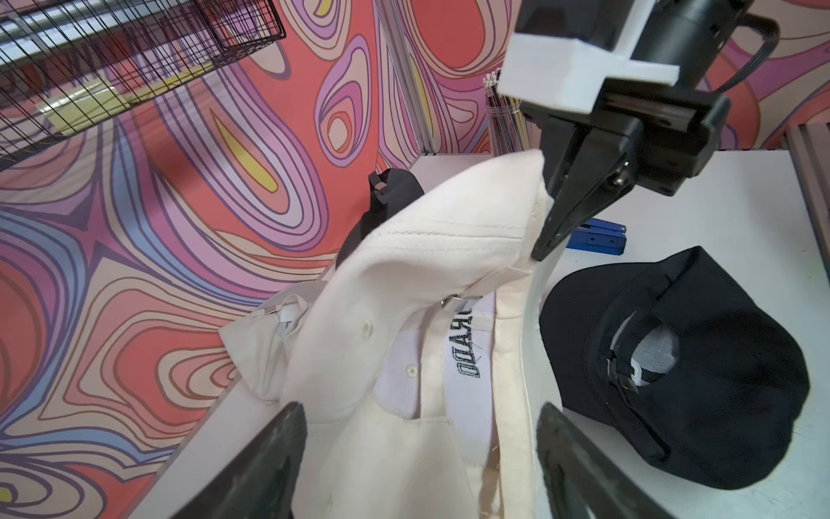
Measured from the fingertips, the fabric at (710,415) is 31.9 cm away.
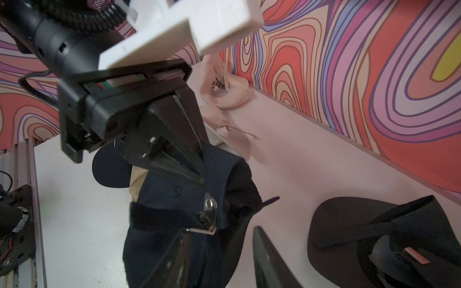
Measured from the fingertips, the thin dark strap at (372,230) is 34.9 cm away.
